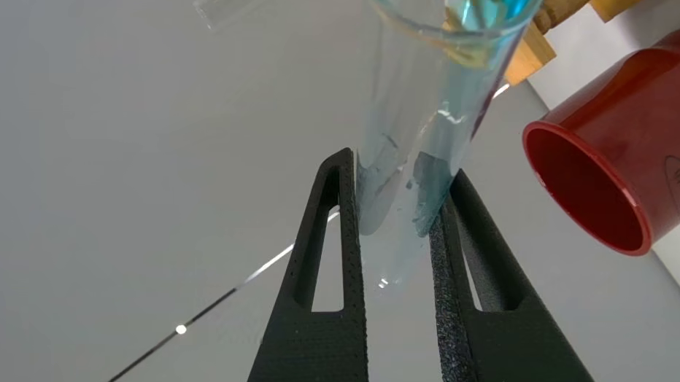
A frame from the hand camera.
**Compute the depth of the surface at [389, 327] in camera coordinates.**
42.9 centimeters

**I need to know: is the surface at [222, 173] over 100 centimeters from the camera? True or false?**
False

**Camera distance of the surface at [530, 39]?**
19.2 centimeters

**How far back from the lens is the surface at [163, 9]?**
42.7 centimeters

